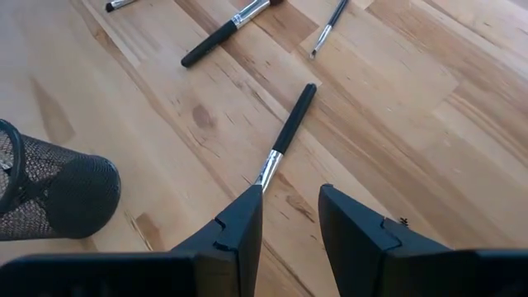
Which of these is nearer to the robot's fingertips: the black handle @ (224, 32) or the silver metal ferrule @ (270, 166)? That would be the silver metal ferrule.
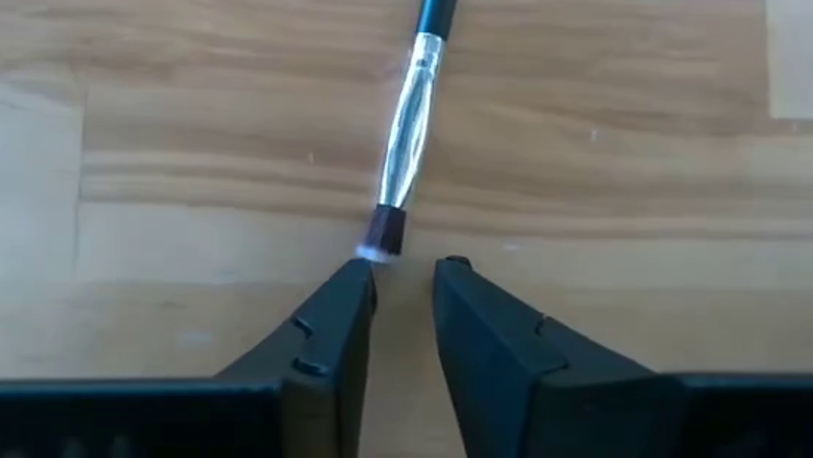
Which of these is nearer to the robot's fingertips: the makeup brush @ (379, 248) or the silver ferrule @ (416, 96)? That would be the makeup brush.
